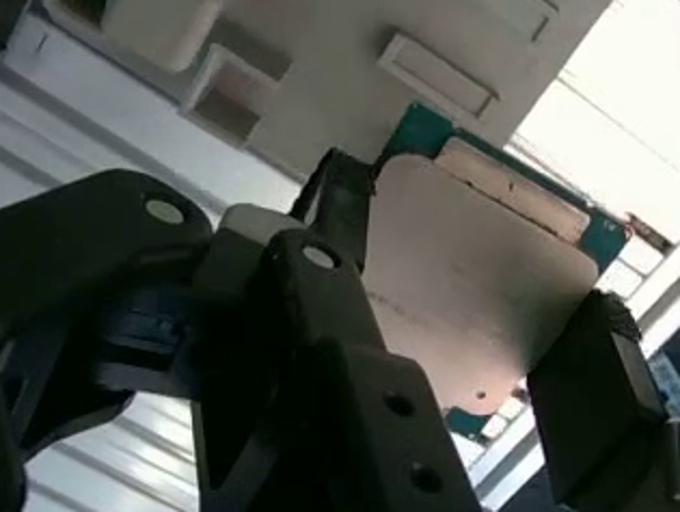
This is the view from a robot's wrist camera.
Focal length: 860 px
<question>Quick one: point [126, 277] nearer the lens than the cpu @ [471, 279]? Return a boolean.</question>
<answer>true</answer>
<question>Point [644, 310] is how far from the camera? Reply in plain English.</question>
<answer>Roughly 18.0 in from the viewpoint.</answer>
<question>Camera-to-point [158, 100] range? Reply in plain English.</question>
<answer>I'd estimate 17.2 in.</answer>
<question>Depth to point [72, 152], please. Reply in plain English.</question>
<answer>The camera is 17.8 in from point [72, 152].</answer>
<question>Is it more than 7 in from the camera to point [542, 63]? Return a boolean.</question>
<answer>true</answer>
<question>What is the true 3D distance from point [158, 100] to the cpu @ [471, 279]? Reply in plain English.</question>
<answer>About 12.6 in.</answer>
